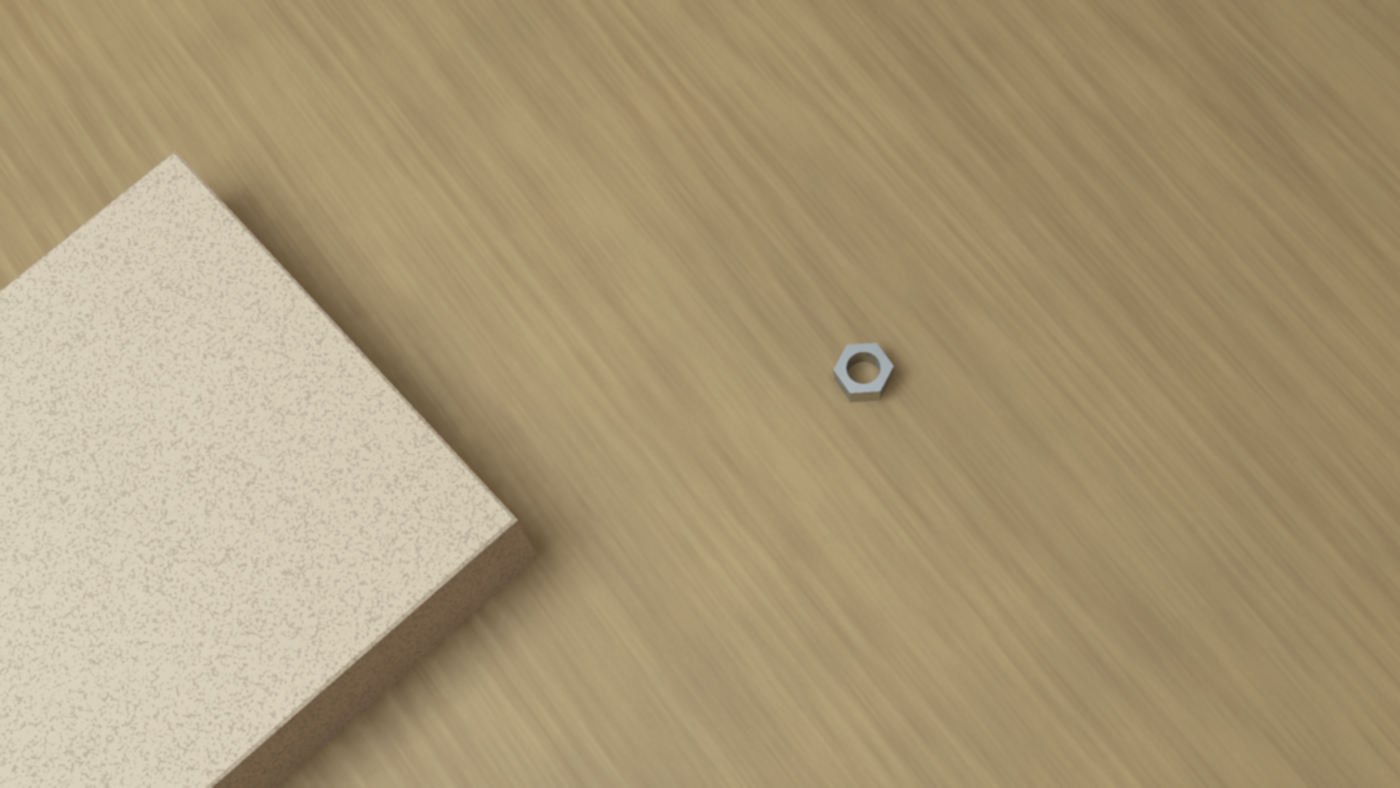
Q: Camera-wise, point 386,73 or point 42,777, which is closer?
A: Point 42,777
Q: What's the depth of the nut near 868,356 in this frame? (Unit: centimeters) No need to be exact.
A: 52cm
Q: Estimate the distance from the camera to point 301,657. (Unit: centimeters) No need to be exact.
A: 48cm
Q: So how far away from us is point 556,175 in this picture? (Unit: centimeters) No need to be exact.
A: 55cm
Q: How far back from the lens is point 405,549? (Unit: centimeters) No need to be exact.
A: 48cm
Q: From the camera, how far is point 184,585? (Unit: centimeters) No need to be exact.
A: 48cm
Q: what depth is point 923,190 at
(Unit: centimeters) No need to be exact.
A: 54cm
